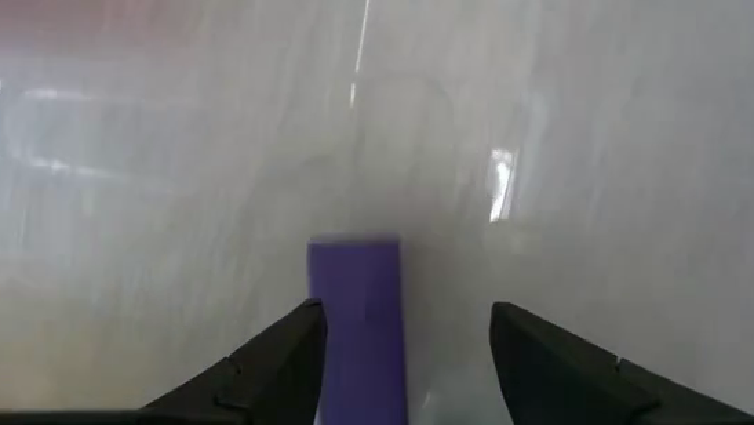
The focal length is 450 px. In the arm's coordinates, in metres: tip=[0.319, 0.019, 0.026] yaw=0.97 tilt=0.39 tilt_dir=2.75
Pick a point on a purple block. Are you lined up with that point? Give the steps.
Purple block: pixel (359, 349)
Spot straight below the gripper: (410, 314)
Error right in the picture ≈ -0.014 m
Error up in the picture ≈ -0.008 m
Picture right, in the arm's axes = (cos(yaw), sin(yaw)) = (cos(0.97), sin(0.97)) = (0.565, 0.825)
Picture up, in the arm's axes = (-sin(yaw), cos(yaw)) = (-0.825, 0.565)
Move = error right × picture right + error up × picture up = -0.014 × (0.565, 0.825) + (-0.008) × (-0.825, 0.565) = (-0.001, -0.016) m
New position = tip + move = (0.319, 0.019) + (-0.001, -0.016) = (0.318, 0.003) m
Distance to move = √((-0.001)² + (-0.016)²) = 0.016 m
Lined up (within 0.02 m)? 0.016 < 0.02, so yes
